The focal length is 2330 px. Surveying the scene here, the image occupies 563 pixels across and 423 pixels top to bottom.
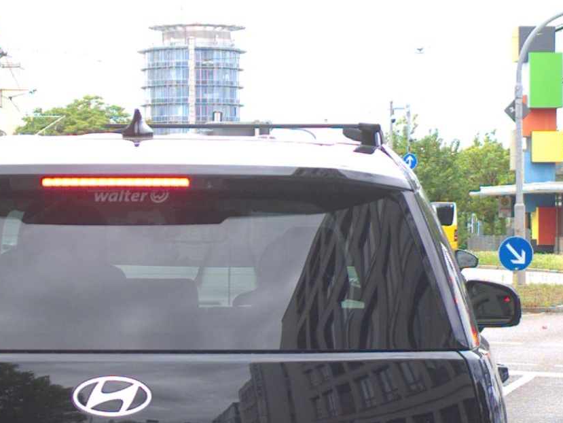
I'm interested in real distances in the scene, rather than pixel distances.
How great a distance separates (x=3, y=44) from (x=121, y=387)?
75971 mm

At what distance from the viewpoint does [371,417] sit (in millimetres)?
4834

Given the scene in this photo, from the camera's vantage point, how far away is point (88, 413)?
4792mm

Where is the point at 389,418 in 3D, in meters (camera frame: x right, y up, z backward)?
(0.23, -0.43, -4.86)

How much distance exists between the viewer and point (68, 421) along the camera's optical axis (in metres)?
4.73

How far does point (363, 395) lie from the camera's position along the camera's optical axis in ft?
16.4

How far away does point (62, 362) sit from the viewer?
500cm

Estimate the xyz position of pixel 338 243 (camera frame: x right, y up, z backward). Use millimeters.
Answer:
(120, -68, -4892)

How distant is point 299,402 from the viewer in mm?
4815

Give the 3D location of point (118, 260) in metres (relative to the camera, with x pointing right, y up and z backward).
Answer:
(-0.52, -0.15, -7.37)

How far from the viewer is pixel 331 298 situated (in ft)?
16.1

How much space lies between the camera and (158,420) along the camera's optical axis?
475cm

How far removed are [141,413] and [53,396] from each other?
185mm

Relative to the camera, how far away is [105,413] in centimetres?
479

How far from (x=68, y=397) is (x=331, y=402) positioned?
0.56m
